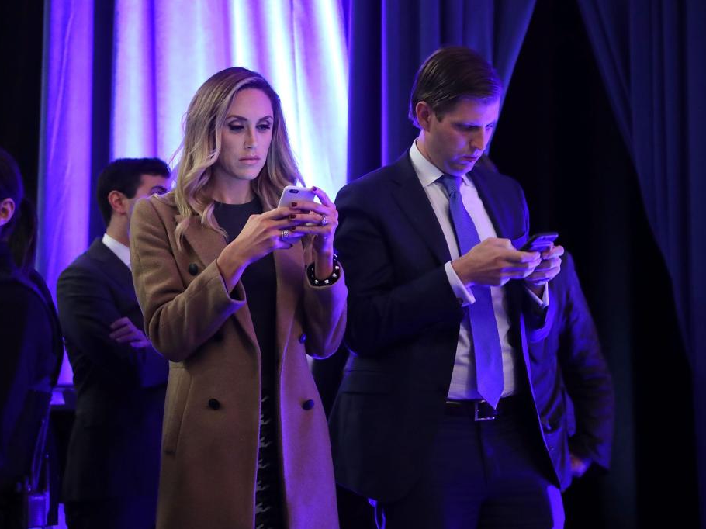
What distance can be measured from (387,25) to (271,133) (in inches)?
125

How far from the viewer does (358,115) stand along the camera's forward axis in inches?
289

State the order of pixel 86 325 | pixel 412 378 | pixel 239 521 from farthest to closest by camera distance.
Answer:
pixel 86 325 > pixel 412 378 > pixel 239 521

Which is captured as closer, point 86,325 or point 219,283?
point 219,283

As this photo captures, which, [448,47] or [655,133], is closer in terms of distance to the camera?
[448,47]

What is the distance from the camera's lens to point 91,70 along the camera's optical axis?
7835mm

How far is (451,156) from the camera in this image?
460cm

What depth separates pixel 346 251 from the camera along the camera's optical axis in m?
4.52

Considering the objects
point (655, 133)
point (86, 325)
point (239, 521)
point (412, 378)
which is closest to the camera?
point (239, 521)

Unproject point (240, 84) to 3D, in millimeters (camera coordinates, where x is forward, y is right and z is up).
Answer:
(4109, -257, 413)

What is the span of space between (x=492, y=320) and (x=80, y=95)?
3.80m

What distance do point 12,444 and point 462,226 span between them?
1.34m

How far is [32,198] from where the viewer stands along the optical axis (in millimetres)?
7745

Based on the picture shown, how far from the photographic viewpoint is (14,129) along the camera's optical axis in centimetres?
777

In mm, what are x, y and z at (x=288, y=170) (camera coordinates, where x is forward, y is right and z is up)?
(4328, -156, 227)

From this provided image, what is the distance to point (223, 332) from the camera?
379 cm

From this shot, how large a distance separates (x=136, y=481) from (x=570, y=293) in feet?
4.74

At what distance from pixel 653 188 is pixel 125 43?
237cm

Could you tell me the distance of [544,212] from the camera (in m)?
7.40

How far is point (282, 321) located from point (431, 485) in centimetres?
59

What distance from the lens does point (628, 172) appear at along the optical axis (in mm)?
7424

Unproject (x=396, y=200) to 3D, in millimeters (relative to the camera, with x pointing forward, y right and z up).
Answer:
(4559, 109, 163)
